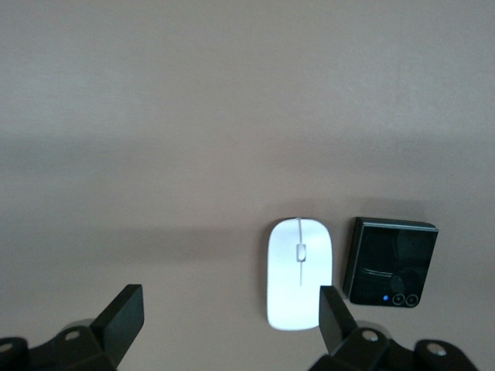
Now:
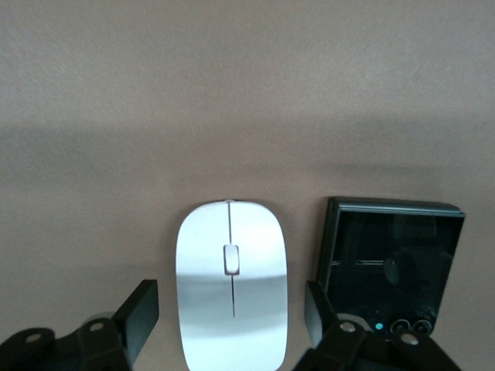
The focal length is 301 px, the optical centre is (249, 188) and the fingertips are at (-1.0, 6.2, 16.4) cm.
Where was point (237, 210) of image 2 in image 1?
[305, 224]
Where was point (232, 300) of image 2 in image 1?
[300, 276]
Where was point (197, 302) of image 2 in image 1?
[279, 276]
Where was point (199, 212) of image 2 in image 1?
[282, 224]
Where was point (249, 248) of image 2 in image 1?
[311, 246]
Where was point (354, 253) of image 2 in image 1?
[370, 258]
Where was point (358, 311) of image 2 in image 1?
[372, 293]
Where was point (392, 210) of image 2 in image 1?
[395, 226]
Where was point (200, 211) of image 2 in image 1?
[283, 224]
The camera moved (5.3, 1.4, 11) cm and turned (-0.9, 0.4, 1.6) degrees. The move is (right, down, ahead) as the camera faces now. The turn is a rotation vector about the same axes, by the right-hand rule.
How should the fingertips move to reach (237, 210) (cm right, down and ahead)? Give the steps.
Match in image 1: (305, 224)
Lens distortion: small
With the camera's turn undone = (305, 224) rotated by (0.9, -0.4, -1.6) degrees = (304, 218)
Parallax in x = 304 - 237 = 67 px
Pixels from centre = 304 - 249 = 55 px
Depth = (focal length · move right - pixels from centre · move ahead) / parallax = (301 · 5.3 - 55 · 11) / 67 = (1595.3 - 605) / 67 = 990.3 / 67 = 14.8 cm
Right of the camera = (x - centre x) · depth / focal length = (237 - 249) · 14.8 / 301 = -0.6 cm
Down from the camera = (y - centre y) · depth / focal length = (210 - 188) · 14.8 / 301 = 1.1 cm
Offset = (right, down, depth) - fingertips = (-0.6, 1.1, 14.8) - (-1.0, 6.2, 16.4) = (0.4, -5.1, -1.6) cm
If I closed now, would that point be between the fingertips? no
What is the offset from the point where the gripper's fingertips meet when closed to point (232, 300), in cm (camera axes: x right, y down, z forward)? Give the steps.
Match in image 1: (300, 276)
Lens distortion: small
With the camera's turn undone = (300, 276) rotated by (0.9, -0.4, -1.6) degrees = (300, 269)
Parallax in x = 300 - 232 = 68 px
Pixels from centre = 300 - 249 = 51 px
Depth = (focal length · move right - pixels from centre · move ahead) / parallax = (301 · 5.3 - 51 · 11) / 68 = (1595.3 - 561) / 68 = 1034.3 / 68 = 15.2 cm
Right of the camera = (x - centre x) · depth / focal length = (232 - 249) · 15.2 / 301 = -0.9 cm
Down from the camera = (y - centre y) · depth / focal length = (300 - 188) · 15.2 / 301 = 5.7 cm
Offset = (right, down, depth) - fingertips = (-0.9, 5.7, 15.2) - (-1.0, 6.2, 16.4) = (0.1, -0.5, -1.2) cm
If I closed now, would that point be between the fingertips? yes
